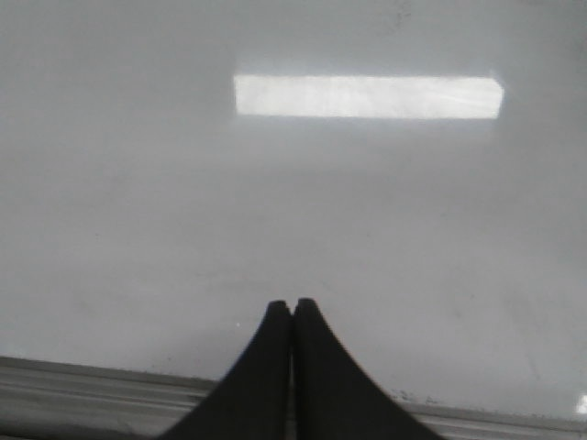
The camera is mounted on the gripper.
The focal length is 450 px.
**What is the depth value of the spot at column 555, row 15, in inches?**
9.1 in

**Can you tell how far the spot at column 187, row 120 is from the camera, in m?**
0.224 m

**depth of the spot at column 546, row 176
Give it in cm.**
21.0 cm

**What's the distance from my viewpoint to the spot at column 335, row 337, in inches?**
3.5 in

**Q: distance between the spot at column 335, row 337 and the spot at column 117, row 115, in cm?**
18.2 cm

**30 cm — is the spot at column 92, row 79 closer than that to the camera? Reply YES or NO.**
YES

